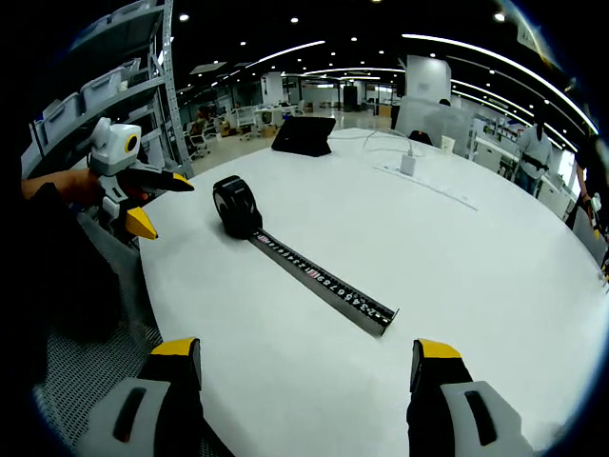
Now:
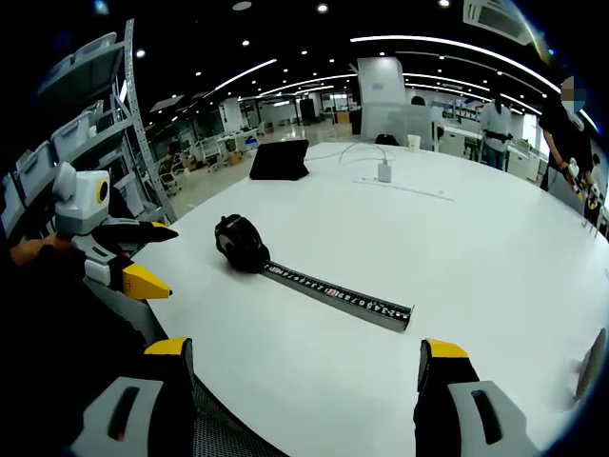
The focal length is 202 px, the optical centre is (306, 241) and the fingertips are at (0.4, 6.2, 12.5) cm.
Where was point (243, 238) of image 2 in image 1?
[235, 200]
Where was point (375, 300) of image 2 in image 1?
[356, 292]
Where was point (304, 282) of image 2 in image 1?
[288, 256]
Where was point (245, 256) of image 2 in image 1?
[235, 219]
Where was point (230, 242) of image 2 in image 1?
[224, 203]
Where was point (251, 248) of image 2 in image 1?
[243, 211]
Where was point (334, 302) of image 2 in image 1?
[312, 284]
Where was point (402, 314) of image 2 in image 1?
[382, 316]
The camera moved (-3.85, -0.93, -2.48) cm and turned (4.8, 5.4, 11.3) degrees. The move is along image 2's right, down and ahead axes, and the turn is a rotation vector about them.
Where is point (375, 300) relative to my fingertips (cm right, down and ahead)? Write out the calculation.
Same point in image 1: (356, 292)
Lens distortion: too large to triangulate
Estimated depth: about 22.8 cm
Right of the camera: about 8.3 cm
Down from the camera: about 7.1 cm
From the fingertips = (right, down, depth) - fingertips = (8.3, 7.1, 22.8) - (0.4, 6.2, 12.5) = (7.9, 0.9, 10.3) cm
Between the fingers? no
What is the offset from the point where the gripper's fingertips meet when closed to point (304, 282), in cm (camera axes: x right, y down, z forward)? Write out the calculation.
Same point in image 1: (288, 256)
Lens distortion: small
With the camera's turn undone = (288, 256) rotated by (-4.8, -5.4, -11.3) degrees = (273, 279)
Shift in x = 273 - 304 = -31 px
Pixels from centre = 273 - 306 = -33 px
Depth = (focal length * move right - pixels from centre * move ahead) / shift = (202 * (-3.85) - (-33) * (-2.48)) / (-31) = (-777.7 - 81.84) / (-31) = -859.54 / (-31) = 27.7 cm
Right of the camera = (x - centre x) * depth / focal length = (304 - 306) * 27.7 / 202 = -0.3 cm
Down from the camera = (y - centre y) * depth / focal length = (282 - 241) * 27.7 / 202 = 5.6 cm
From the fingertips = (right, down, depth) - fingertips = (-0.3, 5.6, 27.7) - (0.4, 6.2, 12.5) = (-0.7, -0.6, 15.2) cm
Between the fingers? no
